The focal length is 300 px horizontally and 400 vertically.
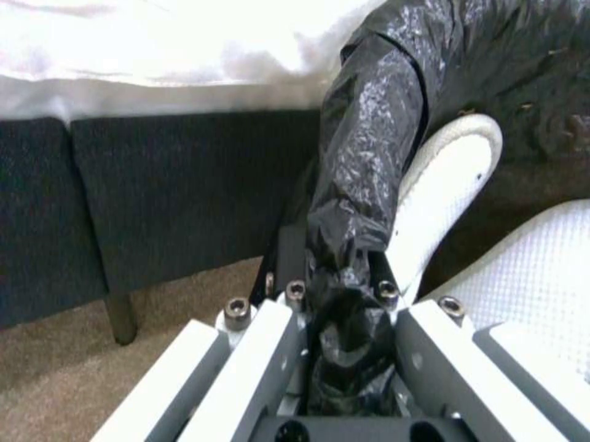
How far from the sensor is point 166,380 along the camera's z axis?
0.070 metres

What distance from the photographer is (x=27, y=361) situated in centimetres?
38.0

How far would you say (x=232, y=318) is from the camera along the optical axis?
0.090 metres

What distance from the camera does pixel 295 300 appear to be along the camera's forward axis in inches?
3.76

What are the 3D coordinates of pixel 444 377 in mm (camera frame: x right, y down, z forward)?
(35, 28, 70)

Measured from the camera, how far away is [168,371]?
0.235ft

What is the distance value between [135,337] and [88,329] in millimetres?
67

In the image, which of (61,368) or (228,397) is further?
(61,368)

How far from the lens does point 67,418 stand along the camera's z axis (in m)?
0.365

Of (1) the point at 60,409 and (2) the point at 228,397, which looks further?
(1) the point at 60,409

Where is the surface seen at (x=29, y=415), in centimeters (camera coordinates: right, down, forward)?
(-31.8, 17.9, 35.9)

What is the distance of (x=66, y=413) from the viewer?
0.367 meters

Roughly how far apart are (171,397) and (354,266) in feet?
0.190

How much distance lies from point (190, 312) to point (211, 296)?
36 millimetres

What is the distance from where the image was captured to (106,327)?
1.384ft

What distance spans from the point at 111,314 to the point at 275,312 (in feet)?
1.285

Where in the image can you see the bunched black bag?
(362,185)
